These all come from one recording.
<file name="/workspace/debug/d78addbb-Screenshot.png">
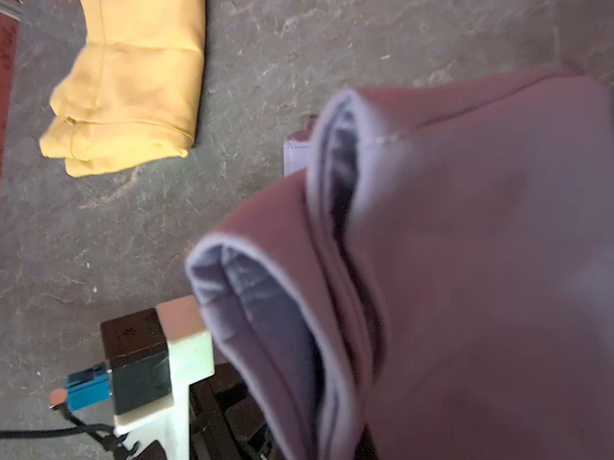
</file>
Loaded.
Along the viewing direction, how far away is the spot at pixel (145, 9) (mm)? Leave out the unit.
373

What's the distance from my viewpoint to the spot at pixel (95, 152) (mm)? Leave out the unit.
393

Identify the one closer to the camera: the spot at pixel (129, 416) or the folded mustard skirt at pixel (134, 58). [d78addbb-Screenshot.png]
spot at pixel (129, 416)

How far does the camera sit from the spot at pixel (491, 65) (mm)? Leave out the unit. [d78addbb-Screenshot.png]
237

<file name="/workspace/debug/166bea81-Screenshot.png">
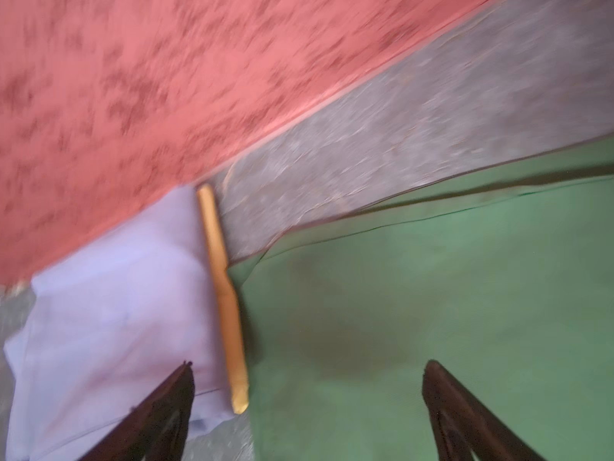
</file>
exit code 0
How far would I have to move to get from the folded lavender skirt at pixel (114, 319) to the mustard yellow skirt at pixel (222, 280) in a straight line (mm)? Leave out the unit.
102

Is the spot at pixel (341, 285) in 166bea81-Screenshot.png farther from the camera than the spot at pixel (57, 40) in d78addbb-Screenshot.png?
no

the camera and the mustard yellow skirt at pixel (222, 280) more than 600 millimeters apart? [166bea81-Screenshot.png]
no

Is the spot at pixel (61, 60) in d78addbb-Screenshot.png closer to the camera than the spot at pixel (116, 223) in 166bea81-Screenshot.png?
no

